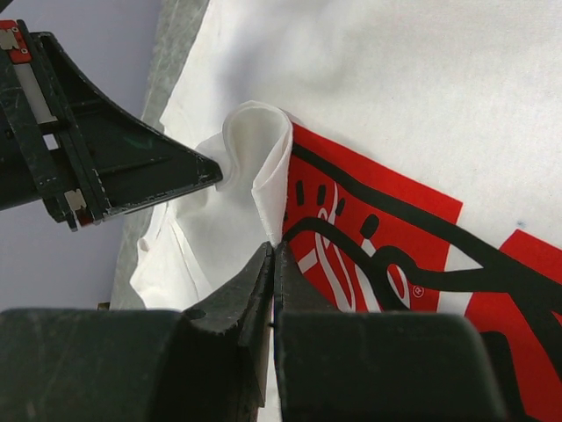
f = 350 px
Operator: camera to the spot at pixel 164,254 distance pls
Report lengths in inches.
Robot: About 14.2 inches from the camera.
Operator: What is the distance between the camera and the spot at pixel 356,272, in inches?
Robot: Roughly 6.3 inches from the viewpoint.
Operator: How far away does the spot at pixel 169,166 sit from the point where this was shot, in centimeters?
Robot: It's 21.3 centimeters away.
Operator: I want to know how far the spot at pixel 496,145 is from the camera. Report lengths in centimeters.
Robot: Its depth is about 11.7 centimeters.
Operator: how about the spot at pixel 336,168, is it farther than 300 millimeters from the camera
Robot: No.
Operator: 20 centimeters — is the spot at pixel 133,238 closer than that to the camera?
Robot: No.
